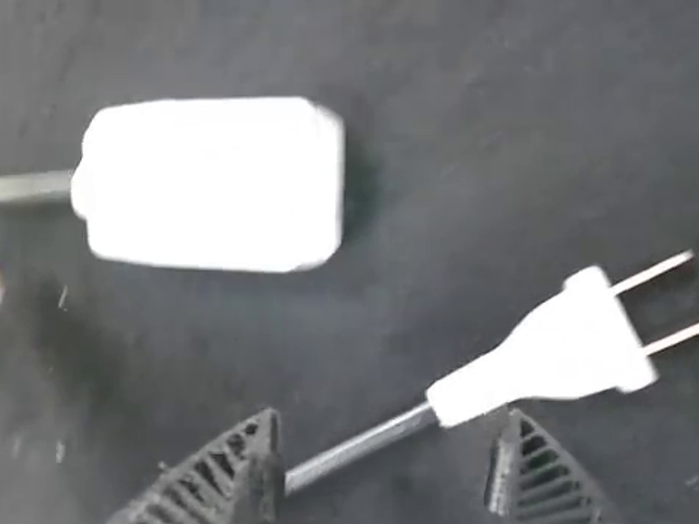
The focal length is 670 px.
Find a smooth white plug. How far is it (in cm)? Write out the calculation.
Pixel: (576, 348)
Endpoints: (439, 419), (628, 320)
Size in the image = sqrt((628 - 439)^2 + (419 - 320)^2) = 213 px
Real size ≈ 4.1 cm
Distance = focal length * real size / size in the image = 670 * 4.1 / 213 = 12.9 cm
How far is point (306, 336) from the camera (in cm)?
14.8
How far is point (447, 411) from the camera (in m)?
0.139
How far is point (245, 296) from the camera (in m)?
0.150
